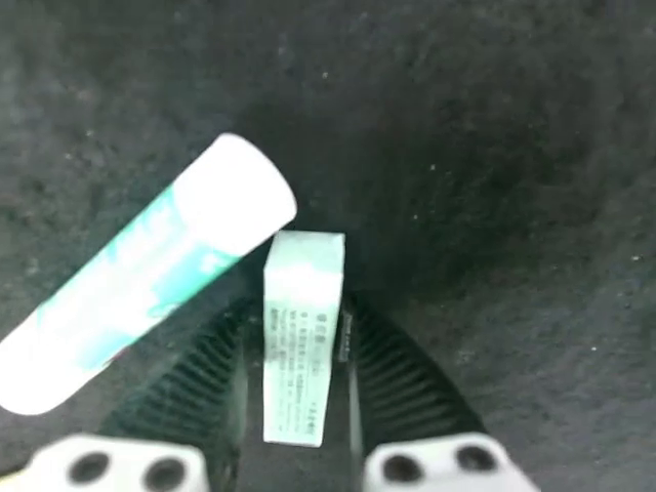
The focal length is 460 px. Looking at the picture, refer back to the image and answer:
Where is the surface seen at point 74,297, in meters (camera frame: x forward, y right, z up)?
(0.102, -0.054, -0.012)

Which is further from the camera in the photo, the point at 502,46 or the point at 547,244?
the point at 547,244

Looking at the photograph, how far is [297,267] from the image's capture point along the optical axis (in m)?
0.106

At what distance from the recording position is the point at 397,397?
0.092 m

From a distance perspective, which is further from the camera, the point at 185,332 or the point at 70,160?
the point at 185,332

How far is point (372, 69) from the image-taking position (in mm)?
87

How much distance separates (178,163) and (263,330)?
0.045 meters

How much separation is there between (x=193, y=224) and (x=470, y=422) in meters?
0.063

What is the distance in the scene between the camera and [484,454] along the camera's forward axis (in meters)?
0.078

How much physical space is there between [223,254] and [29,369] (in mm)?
58

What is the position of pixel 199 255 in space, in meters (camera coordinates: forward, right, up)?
(0.091, -0.024, -0.003)

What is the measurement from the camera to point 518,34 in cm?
8.4

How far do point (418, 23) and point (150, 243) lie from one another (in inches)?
2.57

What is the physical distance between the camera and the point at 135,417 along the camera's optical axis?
0.284 ft

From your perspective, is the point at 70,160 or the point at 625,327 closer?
the point at 70,160

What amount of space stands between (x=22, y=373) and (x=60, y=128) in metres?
0.059

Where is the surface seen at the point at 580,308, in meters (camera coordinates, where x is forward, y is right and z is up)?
(0.126, 0.070, -0.018)

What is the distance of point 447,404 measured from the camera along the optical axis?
90 mm

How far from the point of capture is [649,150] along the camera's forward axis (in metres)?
0.098

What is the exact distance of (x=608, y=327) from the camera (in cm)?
13.1

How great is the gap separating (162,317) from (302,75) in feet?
0.198
